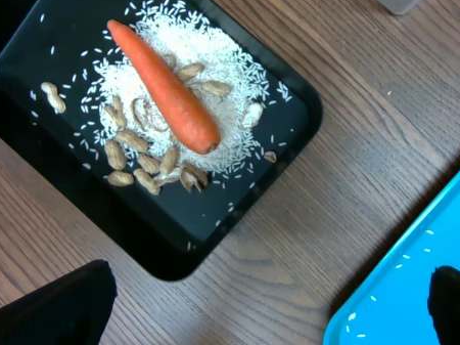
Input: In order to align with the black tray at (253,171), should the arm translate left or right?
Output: left
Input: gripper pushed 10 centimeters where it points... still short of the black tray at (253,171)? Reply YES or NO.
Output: YES.
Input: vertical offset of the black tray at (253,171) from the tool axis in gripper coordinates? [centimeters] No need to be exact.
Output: 6 down
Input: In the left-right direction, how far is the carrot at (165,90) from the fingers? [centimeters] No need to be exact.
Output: 8 to the left
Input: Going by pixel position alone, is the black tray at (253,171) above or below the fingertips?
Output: Above.
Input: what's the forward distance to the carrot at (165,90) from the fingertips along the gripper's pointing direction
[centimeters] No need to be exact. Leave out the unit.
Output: 17
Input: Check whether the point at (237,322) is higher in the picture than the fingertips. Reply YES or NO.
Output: NO.
